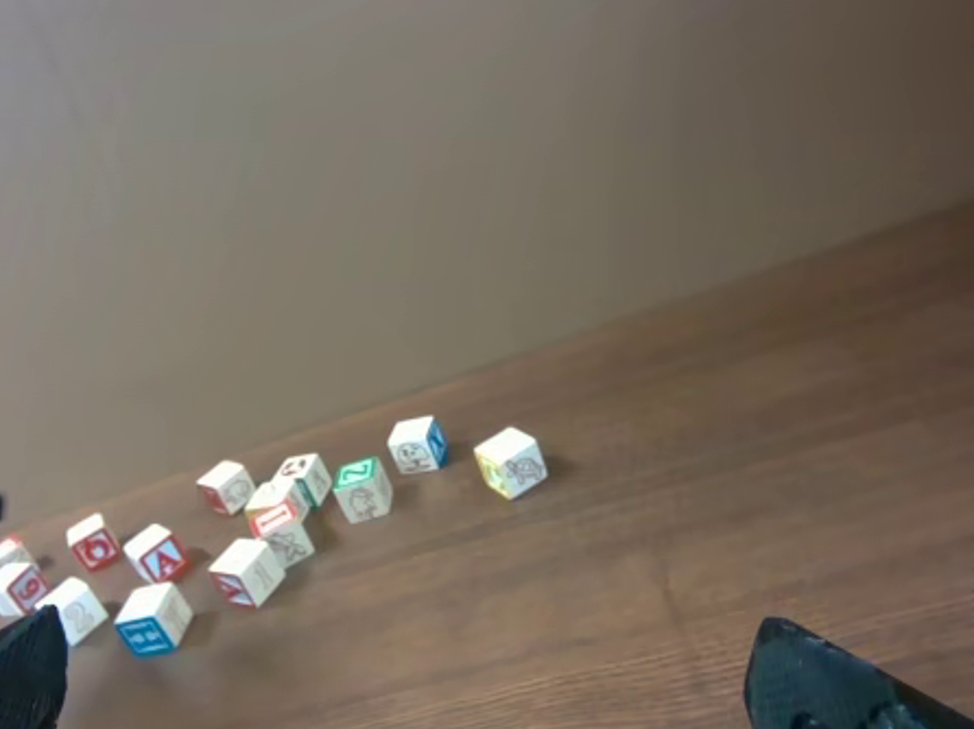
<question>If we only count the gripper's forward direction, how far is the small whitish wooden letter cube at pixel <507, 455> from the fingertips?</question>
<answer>Something like 316 mm.</answer>
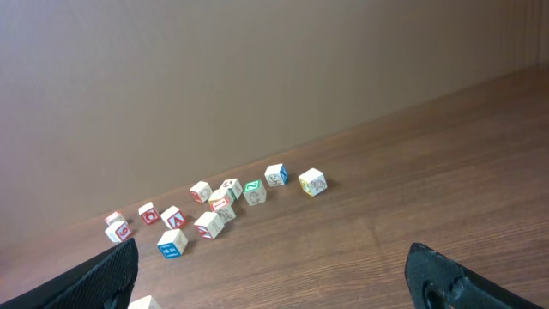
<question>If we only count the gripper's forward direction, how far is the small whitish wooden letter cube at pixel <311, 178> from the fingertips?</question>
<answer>Something like 316 mm.</answer>
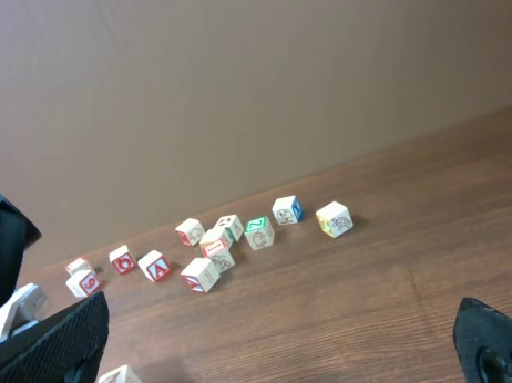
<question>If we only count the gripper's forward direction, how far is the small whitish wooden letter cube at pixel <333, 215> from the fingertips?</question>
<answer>Something like 316 mm.</answer>
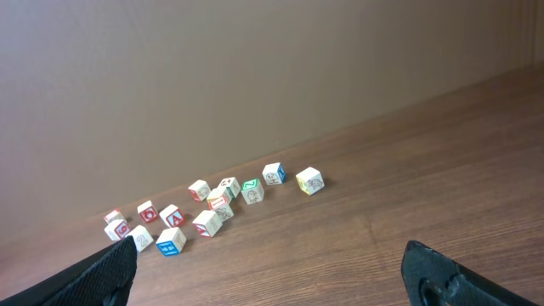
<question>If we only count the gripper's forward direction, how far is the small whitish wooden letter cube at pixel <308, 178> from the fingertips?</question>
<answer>Something like 315 mm.</answer>
